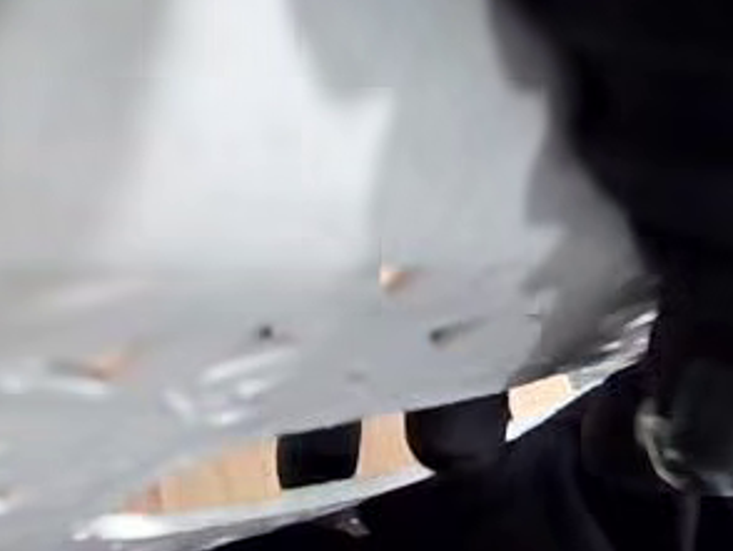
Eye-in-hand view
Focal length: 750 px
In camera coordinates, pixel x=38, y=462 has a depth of 7.3 centimetres.
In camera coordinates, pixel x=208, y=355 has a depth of 6.9 centimetres.
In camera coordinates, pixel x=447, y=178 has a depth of 6.4 centimetres.
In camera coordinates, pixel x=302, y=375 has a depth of 7.9 centimetres.
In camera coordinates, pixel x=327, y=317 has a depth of 7.1 centimetres.
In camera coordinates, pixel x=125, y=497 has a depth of 8.7 centimetres.
